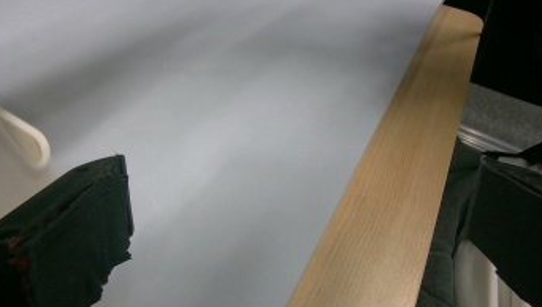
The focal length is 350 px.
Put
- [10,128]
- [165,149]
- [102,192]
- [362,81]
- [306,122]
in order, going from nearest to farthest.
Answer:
[102,192]
[10,128]
[165,149]
[306,122]
[362,81]

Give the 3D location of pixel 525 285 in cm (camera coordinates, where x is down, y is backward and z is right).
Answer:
(2.8, -7.3, 5.4)

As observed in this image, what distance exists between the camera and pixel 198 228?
174 millimetres

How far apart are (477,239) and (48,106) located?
24.9cm

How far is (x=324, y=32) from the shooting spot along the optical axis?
1.090ft

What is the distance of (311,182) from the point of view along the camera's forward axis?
204 millimetres

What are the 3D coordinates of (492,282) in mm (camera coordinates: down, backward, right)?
(70, -186, 120)

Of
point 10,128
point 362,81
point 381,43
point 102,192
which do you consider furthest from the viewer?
point 381,43

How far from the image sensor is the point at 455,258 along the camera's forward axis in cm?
21.1

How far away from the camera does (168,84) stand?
25.3 centimetres

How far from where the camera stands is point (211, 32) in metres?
0.313

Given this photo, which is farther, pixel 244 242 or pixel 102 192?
pixel 244 242

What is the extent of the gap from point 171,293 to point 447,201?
203 millimetres

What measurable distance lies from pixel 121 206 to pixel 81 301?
0.023 metres

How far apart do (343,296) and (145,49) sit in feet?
0.780

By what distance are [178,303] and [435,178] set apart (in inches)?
7.46

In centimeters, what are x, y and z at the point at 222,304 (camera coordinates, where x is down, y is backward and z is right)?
(6.7, -15.0, -2.1)

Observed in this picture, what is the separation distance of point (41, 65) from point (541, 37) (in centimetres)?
44.5

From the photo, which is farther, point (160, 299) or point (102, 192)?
point (160, 299)

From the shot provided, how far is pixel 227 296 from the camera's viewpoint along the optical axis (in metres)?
0.153

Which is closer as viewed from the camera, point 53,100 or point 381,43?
point 53,100

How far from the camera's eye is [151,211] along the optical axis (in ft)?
0.586

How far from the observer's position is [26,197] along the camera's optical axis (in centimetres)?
12.0
